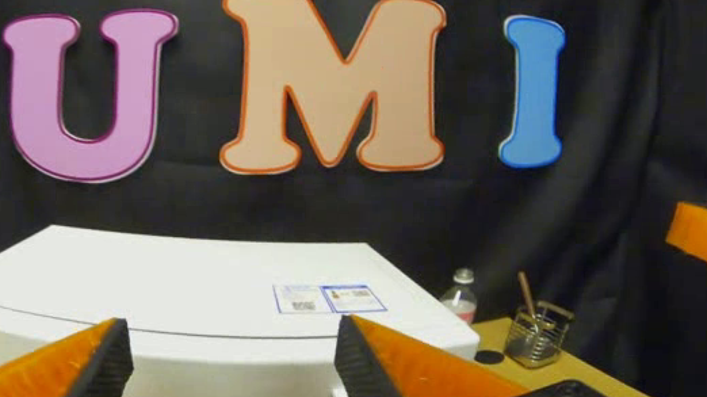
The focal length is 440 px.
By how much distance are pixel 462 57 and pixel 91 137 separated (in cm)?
57.8

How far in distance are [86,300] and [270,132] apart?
14.81 inches

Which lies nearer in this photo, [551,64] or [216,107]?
[216,107]

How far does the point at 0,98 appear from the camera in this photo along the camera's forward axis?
0.48 metres

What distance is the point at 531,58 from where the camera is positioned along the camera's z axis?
665 mm

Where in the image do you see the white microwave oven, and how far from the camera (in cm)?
[174, 313], 26.8 cm

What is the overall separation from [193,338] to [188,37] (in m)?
0.47

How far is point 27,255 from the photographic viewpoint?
0.31 meters

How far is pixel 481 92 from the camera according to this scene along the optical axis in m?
0.65

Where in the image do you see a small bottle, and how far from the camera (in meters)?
(462,298), 0.641 meters

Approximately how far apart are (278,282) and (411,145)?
349 millimetres

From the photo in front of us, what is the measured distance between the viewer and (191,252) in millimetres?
413

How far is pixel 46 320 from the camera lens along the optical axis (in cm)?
21.3

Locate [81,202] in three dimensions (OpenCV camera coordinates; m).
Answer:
(-0.391, 0.019, 0.544)

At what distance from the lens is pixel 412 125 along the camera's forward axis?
0.62 meters

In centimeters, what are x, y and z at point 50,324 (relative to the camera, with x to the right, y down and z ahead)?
(-17.6, 9.9, 21.0)

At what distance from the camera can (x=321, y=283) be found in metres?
0.37

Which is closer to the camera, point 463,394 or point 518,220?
point 463,394

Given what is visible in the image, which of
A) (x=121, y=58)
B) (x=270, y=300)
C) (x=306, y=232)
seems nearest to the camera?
(x=270, y=300)
